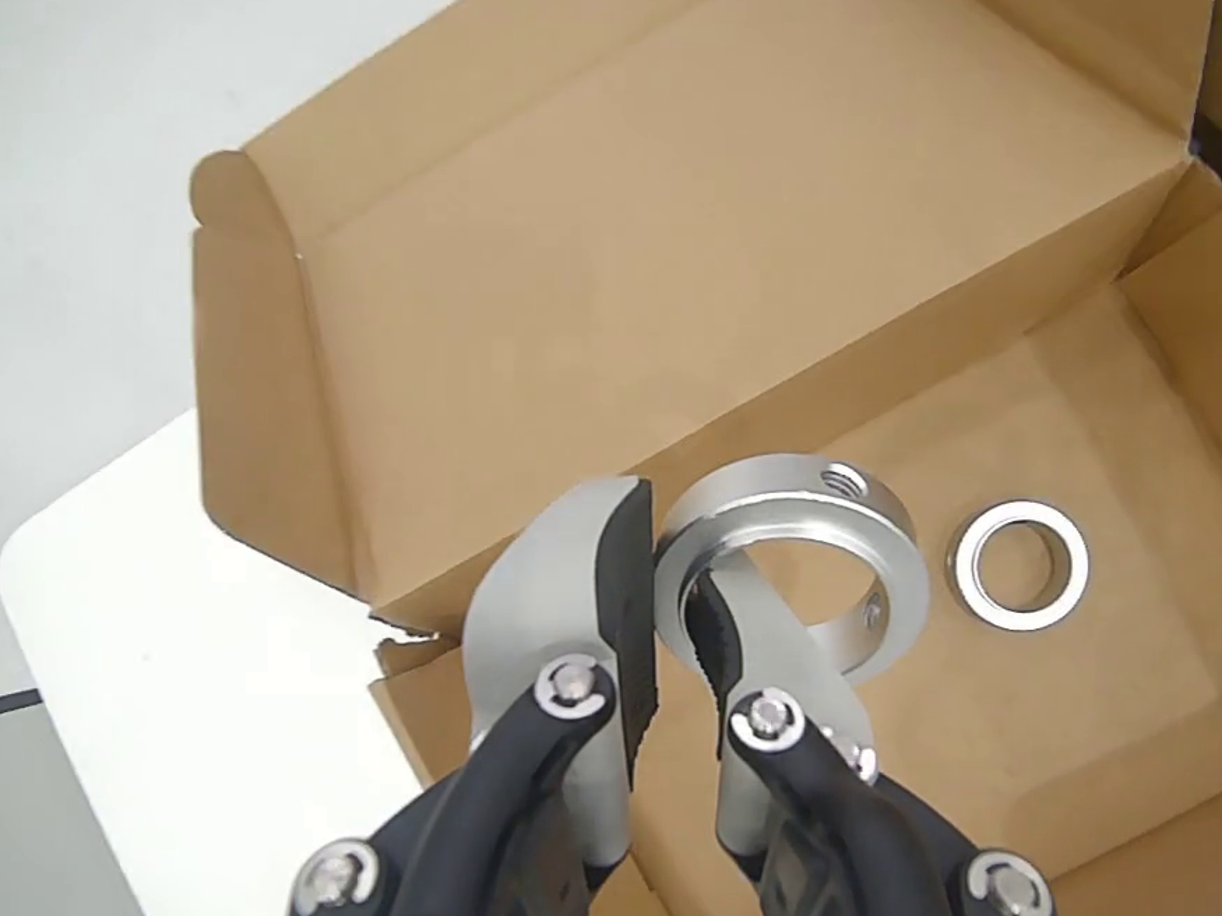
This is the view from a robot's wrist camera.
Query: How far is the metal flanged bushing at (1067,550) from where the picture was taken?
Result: approximately 252 millimeters
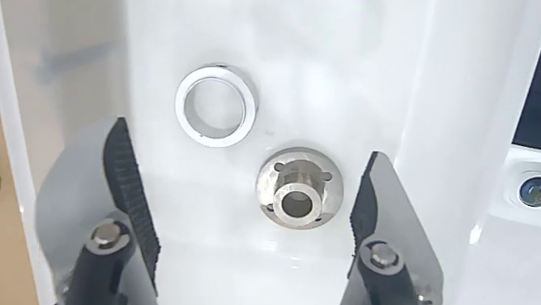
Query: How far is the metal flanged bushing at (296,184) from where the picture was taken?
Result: approximately 225 millimeters
